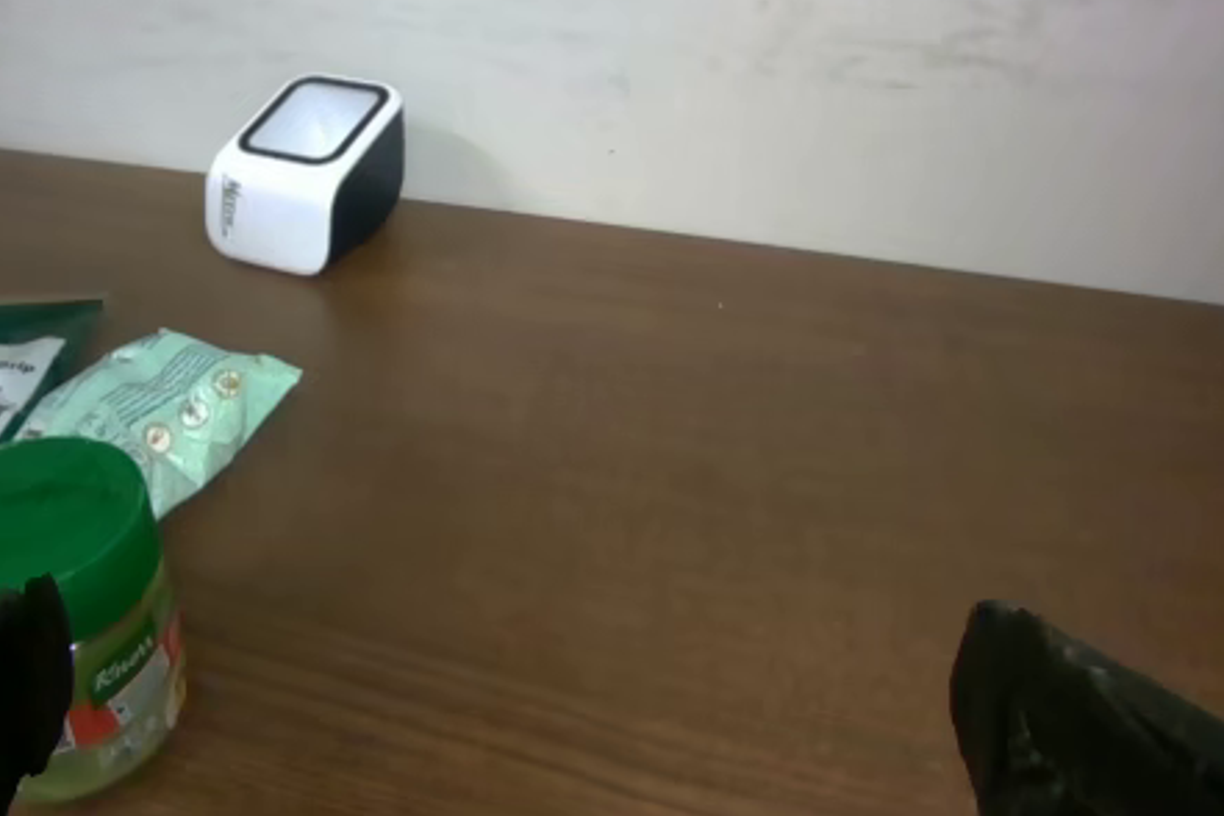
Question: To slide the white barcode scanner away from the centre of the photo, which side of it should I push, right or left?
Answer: Right.

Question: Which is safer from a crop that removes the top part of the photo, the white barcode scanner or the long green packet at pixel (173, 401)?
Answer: The long green packet.

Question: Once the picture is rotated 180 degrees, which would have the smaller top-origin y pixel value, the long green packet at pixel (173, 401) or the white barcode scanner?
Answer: The long green packet.

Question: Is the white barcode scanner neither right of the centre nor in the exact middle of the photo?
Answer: Yes.

